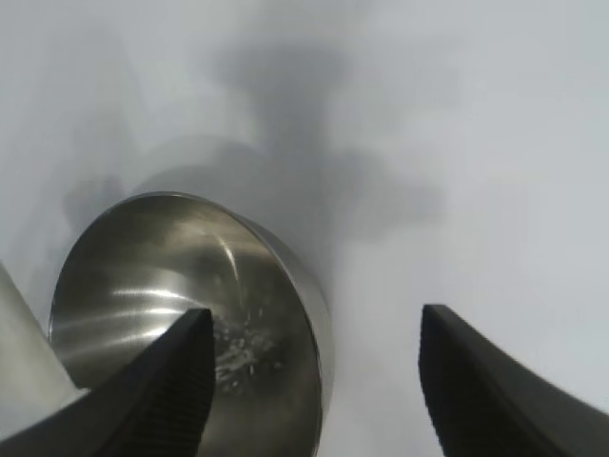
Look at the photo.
What's the range from the camera to the spot at pixel (289, 97)? Answer in centimetres. Just the number.
33.9
Please determine how far apart the spot at pixel (580, 349) and the spot at pixel (289, 97) are. Answer in centimetres. Just the number.
23.5
Give the depth of the spot at pixel (407, 45) relative to the camera. Answer in centimetres. Just the number.
31.3
The spot at pixel (324, 167) — depth? Answer in centimetres. Just the number.
32.7
What is the direct line distance between the spot at pixel (139, 115) and the spot at pixel (9, 190)? Answer in centimetres. Just the number.
14.8
What distance is the spot at pixel (139, 115) from the camera at? Answer in centimetres. Just the number.
38.2
